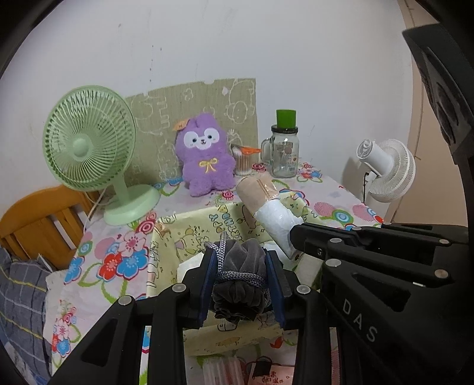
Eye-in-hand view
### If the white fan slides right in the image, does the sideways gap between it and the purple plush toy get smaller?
no

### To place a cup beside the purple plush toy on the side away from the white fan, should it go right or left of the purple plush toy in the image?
left

